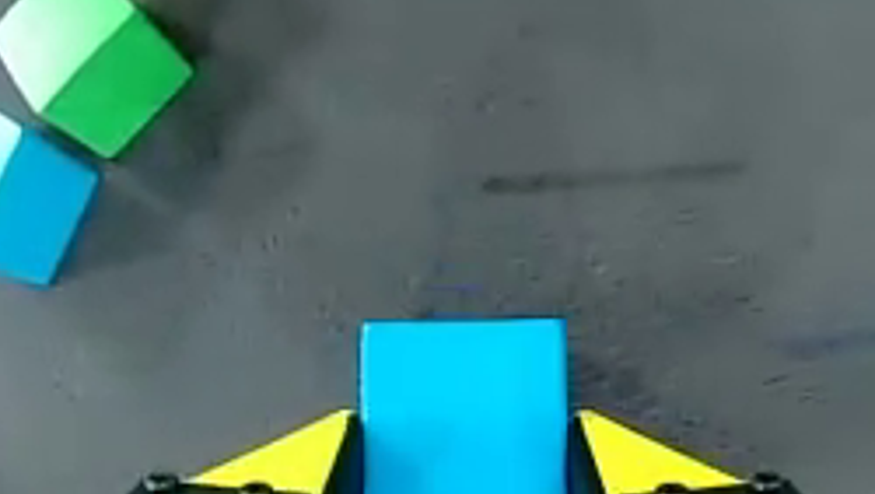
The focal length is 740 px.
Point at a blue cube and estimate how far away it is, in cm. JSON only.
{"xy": [463, 422], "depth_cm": 10.1}
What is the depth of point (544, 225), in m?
0.14
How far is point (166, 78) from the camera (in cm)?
15.4
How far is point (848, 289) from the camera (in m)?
0.13
